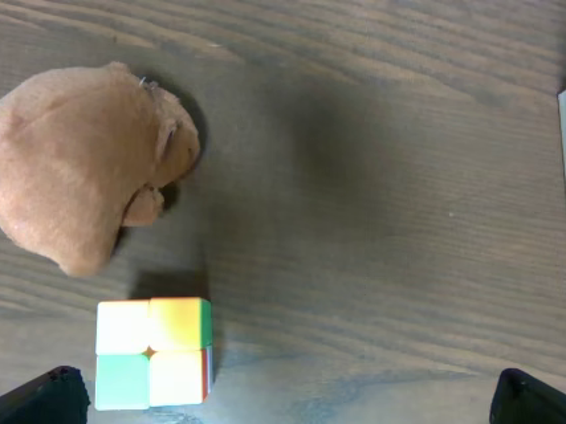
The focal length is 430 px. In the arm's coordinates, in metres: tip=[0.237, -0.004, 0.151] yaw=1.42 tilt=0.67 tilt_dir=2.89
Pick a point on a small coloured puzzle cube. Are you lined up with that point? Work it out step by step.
Small coloured puzzle cube: pixel (154, 331)
Spot straight below the gripper: (258, 355)
Error right in the image: about -0.050 m
Error up in the image: about 0.013 m
Image right, in the arm's axes = (cos(yaw), sin(yaw)) = (cos(1.42), sin(1.42)) = (0.150, 0.989)
Image up, in the arm's axes = (-sin(yaw), cos(yaw)) = (-0.989, 0.150)
Move = error right * image right + error up * image up = -0.050 * (0.150, 0.989) + 0.013 * (-0.989, 0.150) = (-0.020, -0.048) m
Target = tip + move = (0.237, -0.004) + (-0.020, -0.048) = (0.217, -0.052) m
Length of the move = sqrt((-0.020)^2 + (-0.048)^2) = 0.052 m
Lined up (within 0.02 m)? 0.052 >= 0.02, so no
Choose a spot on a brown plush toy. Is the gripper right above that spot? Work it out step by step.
Brown plush toy: pixel (72, 151)
Spot straight below the gripper: (258, 355)
Error right in the image: about -0.085 m
Error up in the image: about 0.087 m
Image right, in the arm's axes = (cos(yaw), sin(yaw)) = (cos(1.42), sin(1.42)) = (0.150, 0.989)
Image up, in the arm's axes = (-sin(yaw), cos(yaw)) = (-0.989, 0.150)
Move = error right * image right + error up * image up = -0.085 * (0.150, 0.989) + 0.087 * (-0.989, 0.150) = (-0.099, -0.071) m
Target = tip + move = (0.237, -0.004) + (-0.099, -0.071) = (0.138, -0.075) m
Length of the move = sqrt((-0.099)^2 + (-0.071)^2) = 0.122 m
Lined up (within 0.02 m)? 0.122 >= 0.02, so no
